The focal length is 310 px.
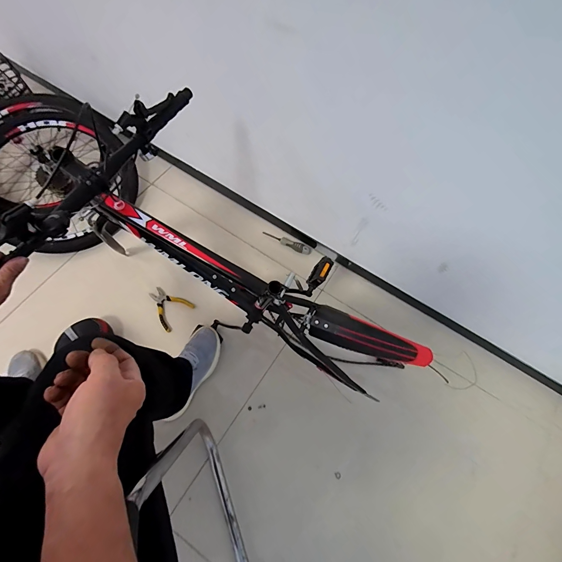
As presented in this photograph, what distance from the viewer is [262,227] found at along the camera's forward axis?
1177 millimetres

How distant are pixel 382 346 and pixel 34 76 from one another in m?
1.877

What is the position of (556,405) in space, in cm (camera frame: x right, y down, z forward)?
(88.2, 39.8, 99.3)

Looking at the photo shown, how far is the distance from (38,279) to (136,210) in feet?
2.196

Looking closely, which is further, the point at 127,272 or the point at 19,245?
the point at 127,272

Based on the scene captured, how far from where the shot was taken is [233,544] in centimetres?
79.8

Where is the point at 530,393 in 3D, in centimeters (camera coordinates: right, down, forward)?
(81.5, 36.6, 101.2)

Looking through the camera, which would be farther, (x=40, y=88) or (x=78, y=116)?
(x=40, y=88)

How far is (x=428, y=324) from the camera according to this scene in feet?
3.397

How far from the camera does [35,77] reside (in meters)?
1.424

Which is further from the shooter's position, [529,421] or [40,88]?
[40,88]

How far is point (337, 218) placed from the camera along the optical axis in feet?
3.673

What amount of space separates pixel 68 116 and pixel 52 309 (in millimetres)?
759

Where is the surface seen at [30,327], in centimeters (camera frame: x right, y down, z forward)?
(-87.1, 16.3, 107.9)

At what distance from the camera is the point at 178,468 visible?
0.867m

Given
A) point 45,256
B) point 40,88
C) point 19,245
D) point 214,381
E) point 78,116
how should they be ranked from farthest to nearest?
point 40,88 → point 78,116 → point 45,256 → point 214,381 → point 19,245

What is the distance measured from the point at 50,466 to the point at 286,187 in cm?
104.0

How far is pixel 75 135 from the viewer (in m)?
1.231

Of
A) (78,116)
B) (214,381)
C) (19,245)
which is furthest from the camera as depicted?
(78,116)

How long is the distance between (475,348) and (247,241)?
882mm

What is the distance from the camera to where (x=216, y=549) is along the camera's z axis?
815mm

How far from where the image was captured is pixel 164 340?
1.015m

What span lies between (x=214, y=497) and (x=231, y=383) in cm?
30.0
